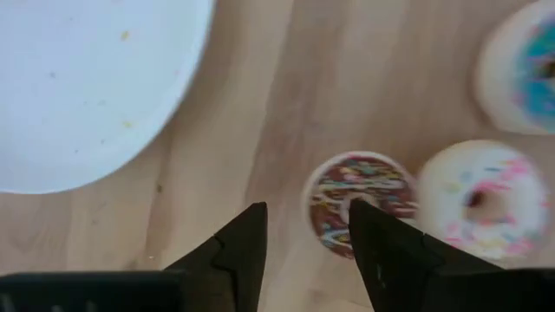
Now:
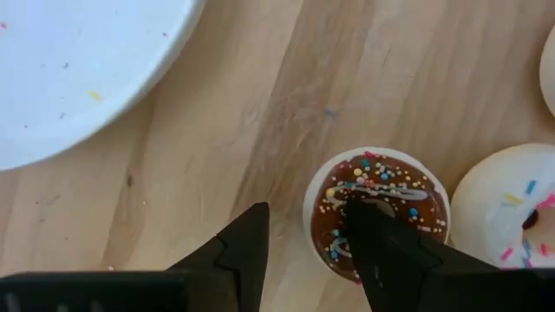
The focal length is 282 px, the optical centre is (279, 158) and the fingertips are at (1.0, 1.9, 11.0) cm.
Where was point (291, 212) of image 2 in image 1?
[290, 206]
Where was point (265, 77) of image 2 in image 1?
[260, 101]
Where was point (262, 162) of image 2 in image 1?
[263, 167]
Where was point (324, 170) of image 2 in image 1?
[318, 171]
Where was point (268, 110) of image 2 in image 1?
[263, 126]
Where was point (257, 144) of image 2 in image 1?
[258, 153]
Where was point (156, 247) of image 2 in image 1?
[186, 237]
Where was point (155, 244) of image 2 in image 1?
[185, 235]
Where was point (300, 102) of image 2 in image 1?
[289, 118]
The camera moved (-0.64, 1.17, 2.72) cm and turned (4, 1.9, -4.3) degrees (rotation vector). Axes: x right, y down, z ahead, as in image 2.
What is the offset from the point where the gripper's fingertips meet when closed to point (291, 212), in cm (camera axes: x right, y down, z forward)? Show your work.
Match in image 1: (290, 206)
Lens distortion: small
Without the rotation = (290, 206) rotated by (-4, -1.9, 4.3) degrees = (276, 227)
Shift in x = 276 - 291 = -15 px
Pixels from centre = 276 - 279 = -3 px
Depth = (focal length × move right - pixels from centre × move ahead) / shift = (282 × (-0.64) - (-3) × 2.72) / (-15) = (-180.48 - (-8.16)) / (-15) = -172.32 / (-15) = 11.5 cm
Right of the camera = (x - centre x) × depth / focal length = (291 - 279) × 11.5 / 282 = 0.5 cm
Down from the camera = (y - centre y) × depth / focal length = (212 - 158) × 11.5 / 282 = 2.2 cm
Offset = (right, down, depth) - fingertips = (0.5, 2.2, 11.5) - (1.0, 1.9, 11.0) = (-0.5, 0.3, 0.5) cm
If I closed now, would that point be between the fingertips? yes
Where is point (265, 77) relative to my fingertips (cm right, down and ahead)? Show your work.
Match in image 1: (260, 101)
Lens distortion: small
Without the rotation = (260, 101) rotated by (-4, -1.9, 4.3) degrees = (254, 120)
Shift in y = 120 - 77 = 43 px
Pixels from centre = 120 - 158 = -38 px
Depth = (focal length × move down - pixels from centre × move ahead) / shift = (282 × 1.17 - (-38) × 2.72) / 43 = (329.94 - (-103.36)) / 43 = 433.3 / 43 = 10.1 cm
Right of the camera = (x - centre x) × depth / focal length = (265 - 279) × 10.1 / 282 = -0.5 cm
Down from the camera = (y - centre y) × depth / focal length = (77 - 158) × 10.1 / 282 = -2.9 cm
Offset = (right, down, depth) - fingertips = (-0.5, -2.9, 10.1) - (1.0, 1.9, 11.0) = (-1.5, -4.8, -0.9) cm
If I closed now, would that point be between the fingertips? no
